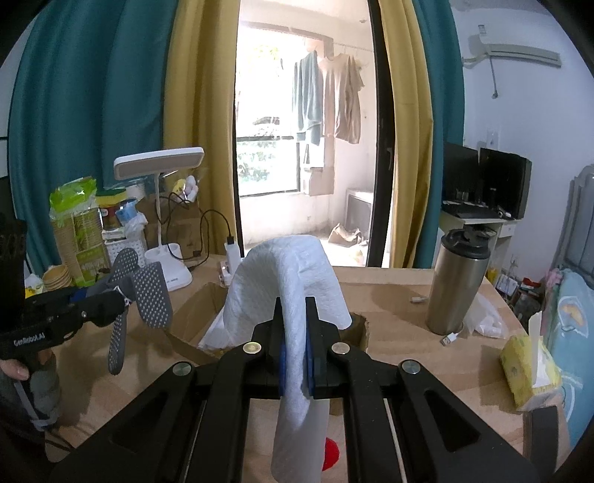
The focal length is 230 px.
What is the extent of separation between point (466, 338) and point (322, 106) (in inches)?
61.32

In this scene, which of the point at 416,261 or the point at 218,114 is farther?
the point at 416,261

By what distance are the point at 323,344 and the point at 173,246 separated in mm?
509

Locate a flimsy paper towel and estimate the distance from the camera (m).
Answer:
[290,275], 0.101 m

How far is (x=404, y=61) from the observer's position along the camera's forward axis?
25.99 inches

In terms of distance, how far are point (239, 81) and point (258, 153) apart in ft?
2.744

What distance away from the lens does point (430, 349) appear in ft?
0.934

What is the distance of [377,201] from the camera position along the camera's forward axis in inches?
48.05

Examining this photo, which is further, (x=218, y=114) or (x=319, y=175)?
(x=319, y=175)

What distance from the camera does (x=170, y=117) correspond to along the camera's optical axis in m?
0.511

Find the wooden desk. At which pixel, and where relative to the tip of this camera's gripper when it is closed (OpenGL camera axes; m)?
(406, 296), offset (0.229, -0.073, -0.289)

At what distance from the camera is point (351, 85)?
1.357m

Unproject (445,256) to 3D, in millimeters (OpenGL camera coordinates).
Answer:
(221, -20, -280)

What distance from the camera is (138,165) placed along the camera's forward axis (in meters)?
0.273

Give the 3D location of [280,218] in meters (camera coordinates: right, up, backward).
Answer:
(-0.142, 0.271, -2.506)

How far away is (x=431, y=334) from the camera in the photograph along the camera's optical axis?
313 mm

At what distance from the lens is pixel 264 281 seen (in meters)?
0.132

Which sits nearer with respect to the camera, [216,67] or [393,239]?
[216,67]

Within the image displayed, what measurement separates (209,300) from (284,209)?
217.5cm

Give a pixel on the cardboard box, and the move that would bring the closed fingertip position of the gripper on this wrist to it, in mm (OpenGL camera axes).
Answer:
[197,312], offset (-158, -77, -210)
